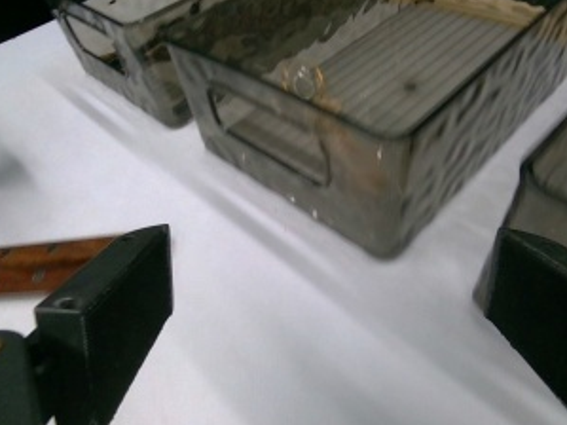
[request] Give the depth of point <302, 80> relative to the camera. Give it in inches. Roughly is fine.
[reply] around 12 inches
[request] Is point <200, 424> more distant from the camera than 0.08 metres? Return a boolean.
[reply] true
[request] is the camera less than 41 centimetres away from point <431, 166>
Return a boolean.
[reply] true
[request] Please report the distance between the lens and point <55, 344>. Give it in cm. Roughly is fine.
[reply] around 6 centimetres
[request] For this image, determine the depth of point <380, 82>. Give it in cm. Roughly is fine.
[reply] around 29 centimetres
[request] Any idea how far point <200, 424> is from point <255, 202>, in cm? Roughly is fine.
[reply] around 12 centimetres
